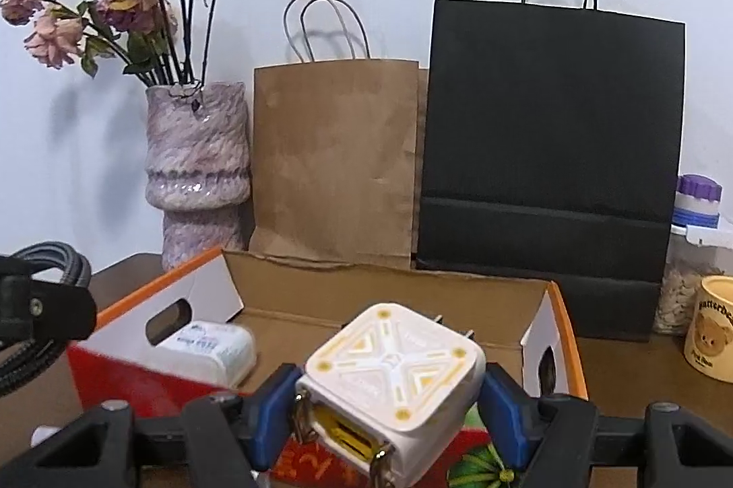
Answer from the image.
- If a plate must go to the right of both the vase and the charger in the image, which one must it go beside, the vase or the charger?
= the charger
- In the camera image, the vase is absent from which side of the charger: right or left?
= right
- If this were one lens of a stereo pair, which would show the larger disparity between left and right images: the vase or the charger?
= the charger
- Suppose a depth sensor's output is colored so far things are bright and near things are dark. Which of the vase or the charger shows up darker?
= the charger
